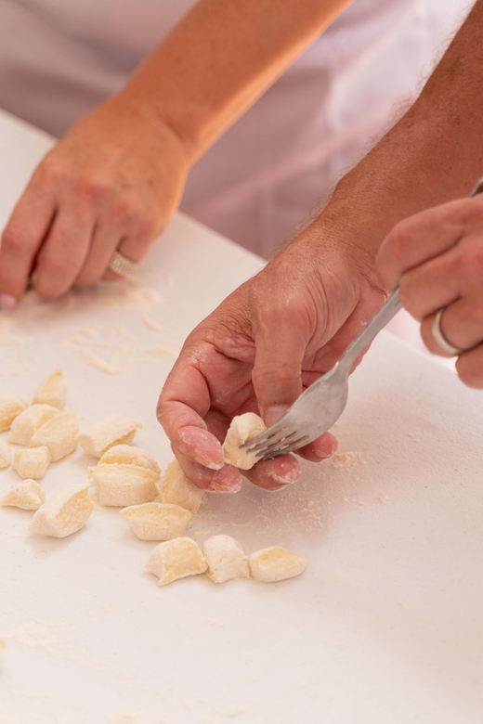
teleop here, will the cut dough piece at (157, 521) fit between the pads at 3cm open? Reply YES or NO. YES
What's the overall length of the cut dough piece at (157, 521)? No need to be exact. Roughly 3cm
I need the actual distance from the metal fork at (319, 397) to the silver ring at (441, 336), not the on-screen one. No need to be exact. Roughly 7cm
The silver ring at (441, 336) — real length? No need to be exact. Roughly 2cm
